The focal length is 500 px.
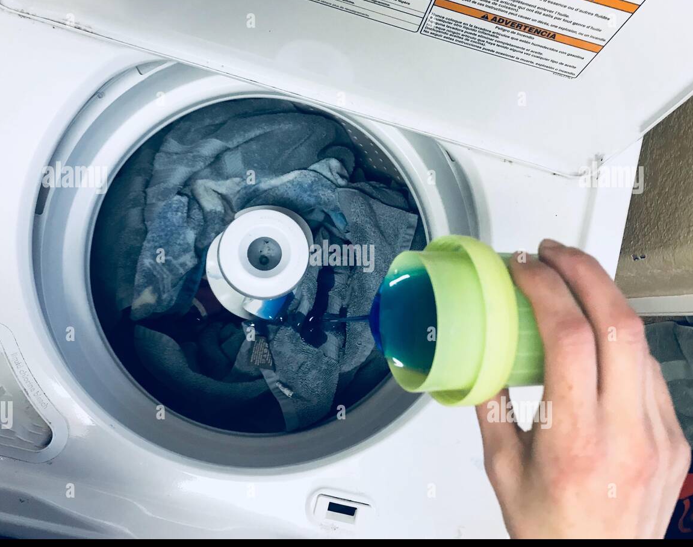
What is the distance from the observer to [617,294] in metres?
0.38

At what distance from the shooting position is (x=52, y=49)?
477mm

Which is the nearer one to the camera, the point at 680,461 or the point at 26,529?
the point at 680,461

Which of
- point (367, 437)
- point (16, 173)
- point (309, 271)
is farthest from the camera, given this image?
point (309, 271)

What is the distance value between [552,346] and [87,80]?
484 millimetres

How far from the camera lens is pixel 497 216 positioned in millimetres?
555

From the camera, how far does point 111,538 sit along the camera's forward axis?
0.51 meters

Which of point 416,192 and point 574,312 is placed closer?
point 574,312

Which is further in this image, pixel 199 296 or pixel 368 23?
pixel 199 296

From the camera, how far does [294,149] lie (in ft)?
2.28

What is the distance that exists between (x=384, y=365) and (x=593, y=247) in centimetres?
30

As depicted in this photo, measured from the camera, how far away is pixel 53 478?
497 mm

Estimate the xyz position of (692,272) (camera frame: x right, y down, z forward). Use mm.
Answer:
(540, -1, 794)

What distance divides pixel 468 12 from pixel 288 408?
0.50 meters

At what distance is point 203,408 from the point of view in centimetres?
67

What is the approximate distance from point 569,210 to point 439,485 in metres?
0.33

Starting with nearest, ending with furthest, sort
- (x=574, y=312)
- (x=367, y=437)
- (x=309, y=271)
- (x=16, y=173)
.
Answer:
1. (x=574, y=312)
2. (x=16, y=173)
3. (x=367, y=437)
4. (x=309, y=271)

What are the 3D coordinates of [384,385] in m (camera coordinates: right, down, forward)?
(0.05, 0.15, 0.65)

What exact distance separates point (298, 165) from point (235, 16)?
10.9 inches

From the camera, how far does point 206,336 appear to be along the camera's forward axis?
0.72 meters

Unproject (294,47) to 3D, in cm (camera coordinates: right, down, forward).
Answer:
(-5, -20, 46)

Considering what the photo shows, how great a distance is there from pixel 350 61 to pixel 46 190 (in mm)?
373

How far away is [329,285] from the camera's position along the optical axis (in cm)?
70
